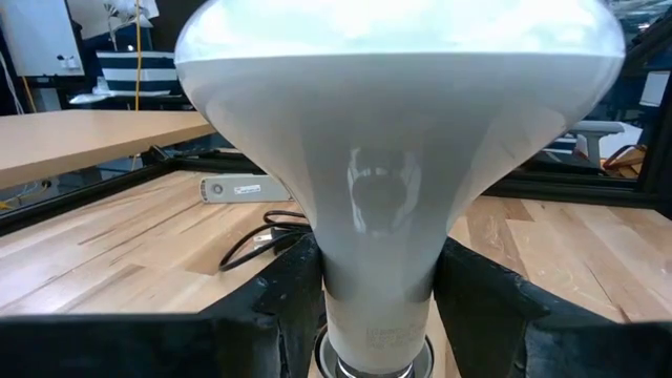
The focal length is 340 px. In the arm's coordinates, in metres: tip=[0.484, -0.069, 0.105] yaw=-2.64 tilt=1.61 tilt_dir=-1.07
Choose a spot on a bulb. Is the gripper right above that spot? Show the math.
Bulb: pixel (399, 116)
Where the gripper would land: below the picture
Gap right in the picture ~ -0.001 m
Gap up in the picture ~ -0.038 m, after correcting for the viewing angle (in raw pixels, the point is above the landing spot)
Picture right, in the arm's axes = (cos(yaw), sin(yaw)) = (cos(-2.64), sin(-2.64)) = (-0.877, -0.481)
Picture up, in the arm's axes = (-sin(yaw), cos(yaw)) = (0.481, -0.877)
Move = gap right * picture right + gap up * picture up = -0.001 * (-0.877, -0.481) + (-0.038) * (0.481, -0.877) = (-0.017, 0.034) m
Goal = tip + move = (0.484, -0.069) + (-0.017, 0.034) = (0.467, -0.035) m
Length of the move = sqrt((-0.017)**2 + 0.034**2) = 0.038 m
Lined up (within 0.02 m)? 0.038 >= 0.02, so no
